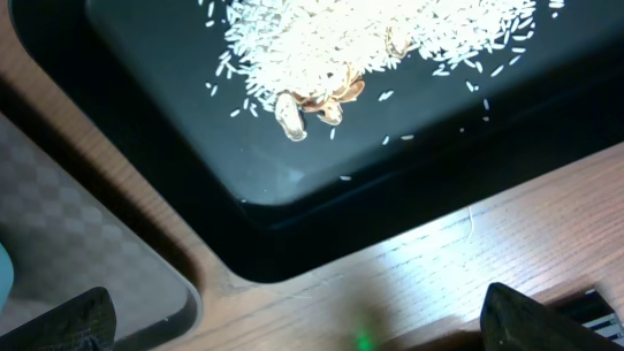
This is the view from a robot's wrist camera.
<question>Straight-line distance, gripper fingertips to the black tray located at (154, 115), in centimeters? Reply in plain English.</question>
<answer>Distance from the claw tips to the black tray located at (154, 115) is estimated at 14.7 centimeters.</answer>
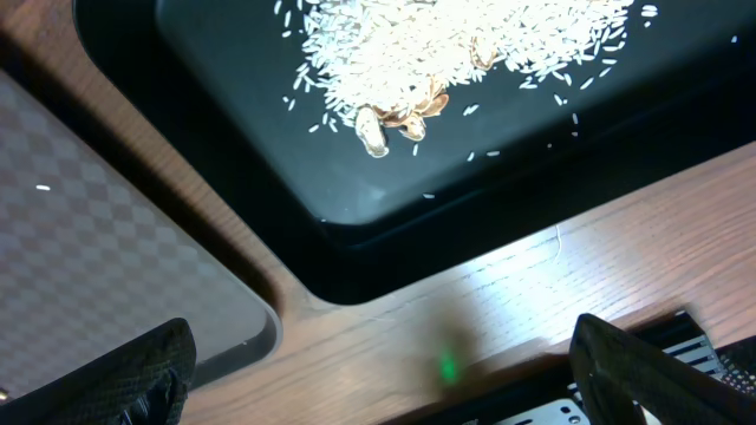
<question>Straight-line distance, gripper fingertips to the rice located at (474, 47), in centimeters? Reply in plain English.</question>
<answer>Distance from the claw tips to the rice located at (474, 47) is estimated at 14.4 centimeters.</answer>
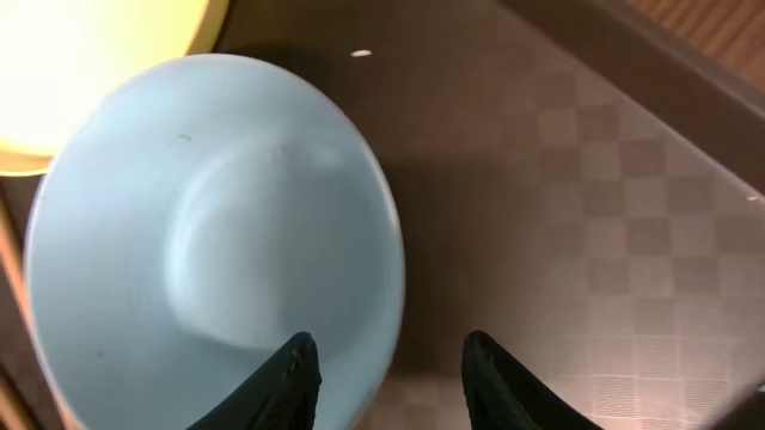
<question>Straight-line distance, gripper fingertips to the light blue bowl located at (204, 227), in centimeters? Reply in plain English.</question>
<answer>Distance from the claw tips to the light blue bowl located at (204, 227) is estimated at 7.7 centimeters.</answer>
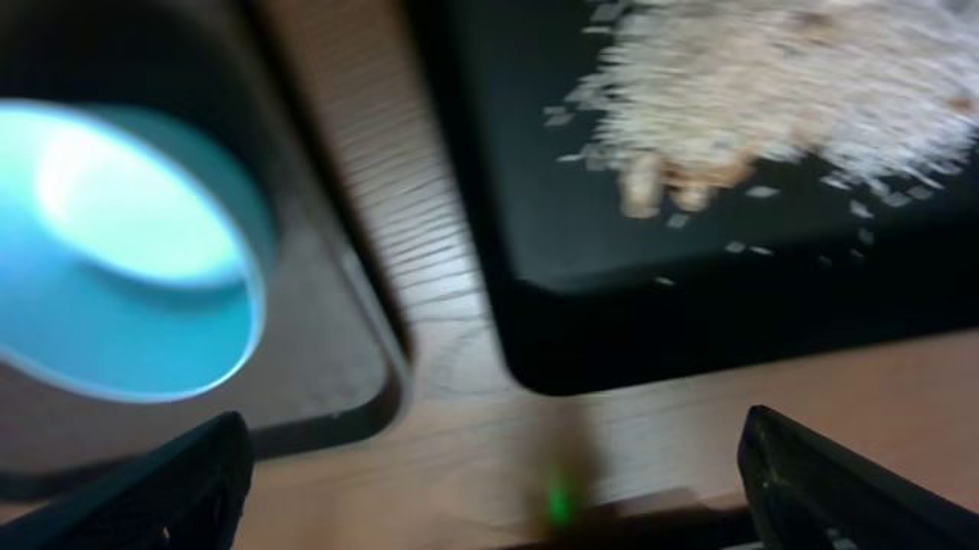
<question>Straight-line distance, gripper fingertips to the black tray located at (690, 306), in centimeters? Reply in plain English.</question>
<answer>Distance from the claw tips to the black tray located at (690, 306) is estimated at 16.6 centimeters.</answer>
